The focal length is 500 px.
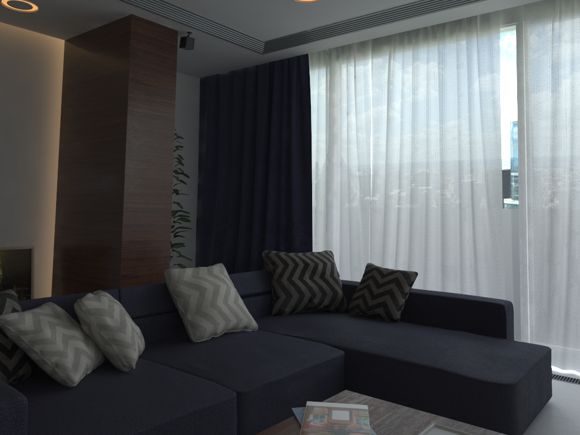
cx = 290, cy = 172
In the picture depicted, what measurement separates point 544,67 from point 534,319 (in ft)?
5.81

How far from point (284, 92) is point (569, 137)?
8.49ft

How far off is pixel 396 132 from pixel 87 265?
9.17 feet

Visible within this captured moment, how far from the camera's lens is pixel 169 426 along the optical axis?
178 centimetres

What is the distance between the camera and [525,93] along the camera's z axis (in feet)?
11.9

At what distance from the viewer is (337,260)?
4.60m

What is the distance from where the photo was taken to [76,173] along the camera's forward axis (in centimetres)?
425

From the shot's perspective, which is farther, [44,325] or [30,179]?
[30,179]

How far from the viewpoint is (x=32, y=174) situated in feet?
14.5

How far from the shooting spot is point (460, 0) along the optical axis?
11.6 ft

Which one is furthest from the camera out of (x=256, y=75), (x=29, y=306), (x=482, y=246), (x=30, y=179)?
(x=256, y=75)

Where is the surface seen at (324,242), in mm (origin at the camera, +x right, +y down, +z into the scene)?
(329, 659, 4720)

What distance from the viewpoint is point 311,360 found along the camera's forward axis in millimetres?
2505

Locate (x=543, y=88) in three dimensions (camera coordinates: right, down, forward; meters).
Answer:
(1.80, -0.60, 3.55)

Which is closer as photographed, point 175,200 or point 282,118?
point 282,118

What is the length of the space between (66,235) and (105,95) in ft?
4.15

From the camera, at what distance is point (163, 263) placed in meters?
4.07

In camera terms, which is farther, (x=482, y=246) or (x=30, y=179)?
(x=30, y=179)

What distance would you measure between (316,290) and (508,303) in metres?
1.24

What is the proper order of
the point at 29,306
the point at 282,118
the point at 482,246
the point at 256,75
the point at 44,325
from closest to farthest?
the point at 44,325 < the point at 29,306 < the point at 482,246 < the point at 282,118 < the point at 256,75

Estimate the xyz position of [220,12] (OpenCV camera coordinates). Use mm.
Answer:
(-534, -1232, 3851)

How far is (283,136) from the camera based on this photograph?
16.3 ft

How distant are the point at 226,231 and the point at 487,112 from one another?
2889mm
